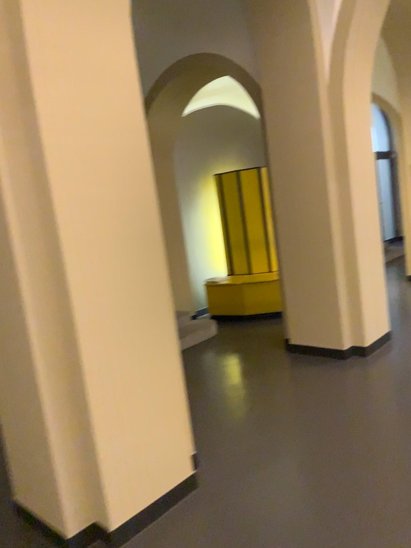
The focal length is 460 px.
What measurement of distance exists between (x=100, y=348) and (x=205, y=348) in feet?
9.66

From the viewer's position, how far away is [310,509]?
212 centimetres

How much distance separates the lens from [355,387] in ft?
11.0

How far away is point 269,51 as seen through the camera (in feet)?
12.9

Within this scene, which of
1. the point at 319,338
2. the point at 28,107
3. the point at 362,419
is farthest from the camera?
the point at 319,338

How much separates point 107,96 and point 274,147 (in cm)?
231

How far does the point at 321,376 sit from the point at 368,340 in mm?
674

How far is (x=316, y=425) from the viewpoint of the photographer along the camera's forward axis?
9.44ft

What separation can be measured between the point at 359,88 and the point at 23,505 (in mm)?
3807

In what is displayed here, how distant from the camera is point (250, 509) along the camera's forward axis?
218 cm

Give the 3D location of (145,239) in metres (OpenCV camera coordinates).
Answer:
(-0.28, -0.14, 2.20)

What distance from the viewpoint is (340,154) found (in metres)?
3.79

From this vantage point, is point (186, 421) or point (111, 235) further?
point (186, 421)

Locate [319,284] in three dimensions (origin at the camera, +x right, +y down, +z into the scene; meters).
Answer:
(1.01, 0.15, 4.03)

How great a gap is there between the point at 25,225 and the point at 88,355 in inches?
24.0

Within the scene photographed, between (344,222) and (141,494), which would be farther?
(344,222)

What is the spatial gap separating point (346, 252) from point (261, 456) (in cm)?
197

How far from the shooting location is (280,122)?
3.99m

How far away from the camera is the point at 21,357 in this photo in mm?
2186

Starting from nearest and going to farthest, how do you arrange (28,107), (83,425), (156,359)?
(28,107), (83,425), (156,359)

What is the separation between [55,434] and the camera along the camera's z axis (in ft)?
6.61

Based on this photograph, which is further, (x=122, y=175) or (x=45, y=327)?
(x=122, y=175)

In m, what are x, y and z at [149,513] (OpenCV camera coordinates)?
(-0.26, 1.16, 2.16)
